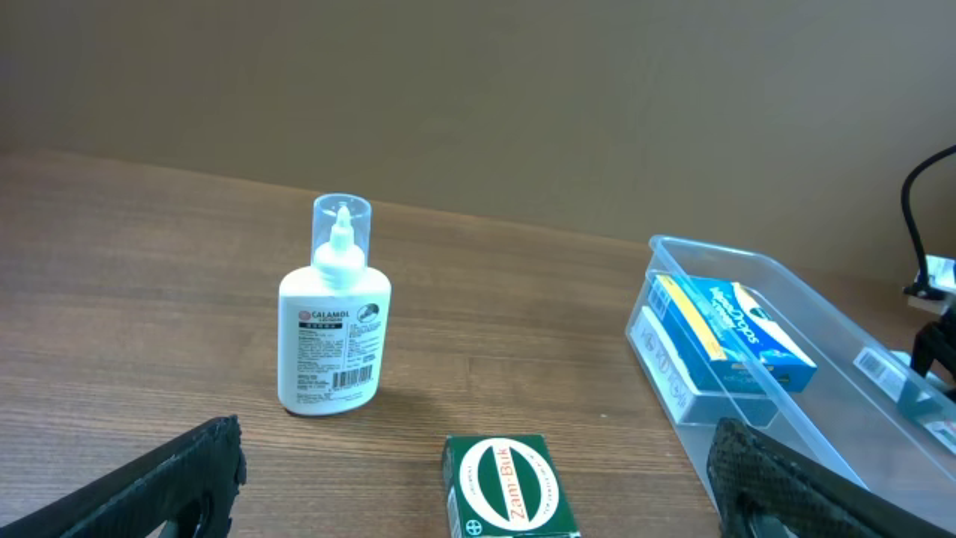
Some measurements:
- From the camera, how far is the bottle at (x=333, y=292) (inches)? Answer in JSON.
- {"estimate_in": 10.3}
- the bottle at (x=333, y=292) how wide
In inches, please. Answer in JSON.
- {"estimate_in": 2.3}
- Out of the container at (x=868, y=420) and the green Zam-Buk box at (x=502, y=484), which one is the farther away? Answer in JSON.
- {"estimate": "container"}
